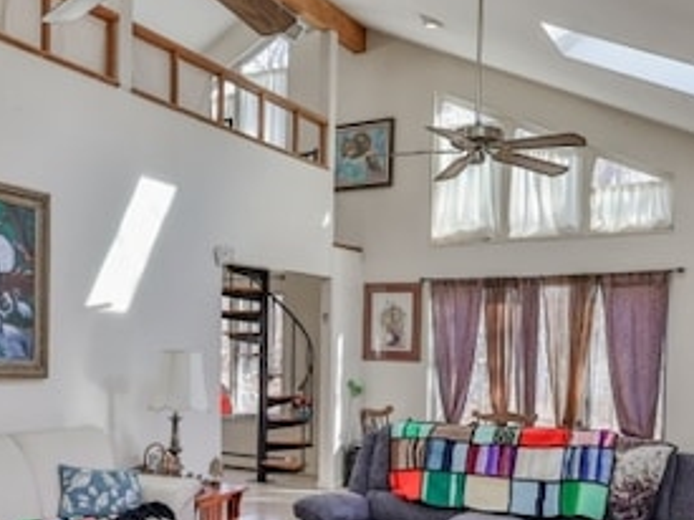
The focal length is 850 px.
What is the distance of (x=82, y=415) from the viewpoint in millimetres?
4983

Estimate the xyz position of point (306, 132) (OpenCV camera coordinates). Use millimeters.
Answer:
(-397, -1135, 7906)

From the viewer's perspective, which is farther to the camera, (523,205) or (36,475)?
(523,205)

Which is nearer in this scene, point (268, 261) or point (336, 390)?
point (268, 261)

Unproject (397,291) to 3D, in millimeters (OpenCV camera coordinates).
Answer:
(491, 345, 8928)

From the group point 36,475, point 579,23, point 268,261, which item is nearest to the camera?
point 36,475

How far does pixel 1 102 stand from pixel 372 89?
5.34 metres

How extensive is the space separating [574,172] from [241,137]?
330 cm

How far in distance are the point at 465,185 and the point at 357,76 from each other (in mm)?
1775

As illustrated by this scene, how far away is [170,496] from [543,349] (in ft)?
15.0

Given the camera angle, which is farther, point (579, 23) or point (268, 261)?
point (268, 261)

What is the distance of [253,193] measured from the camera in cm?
674

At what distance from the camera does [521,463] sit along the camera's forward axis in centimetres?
435

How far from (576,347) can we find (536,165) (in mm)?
2580

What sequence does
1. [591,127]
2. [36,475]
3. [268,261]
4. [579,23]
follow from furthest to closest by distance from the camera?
[591,127], [268,261], [579,23], [36,475]

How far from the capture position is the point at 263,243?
6847 mm

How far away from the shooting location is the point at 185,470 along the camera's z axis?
5842mm

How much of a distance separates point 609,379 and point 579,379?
0.25 metres

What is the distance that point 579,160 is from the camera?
825cm

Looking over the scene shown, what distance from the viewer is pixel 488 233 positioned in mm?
8566

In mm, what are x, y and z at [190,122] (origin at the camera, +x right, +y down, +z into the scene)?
(-1120, -961, 6038)

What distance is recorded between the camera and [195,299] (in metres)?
6.02

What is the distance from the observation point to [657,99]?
6467 mm
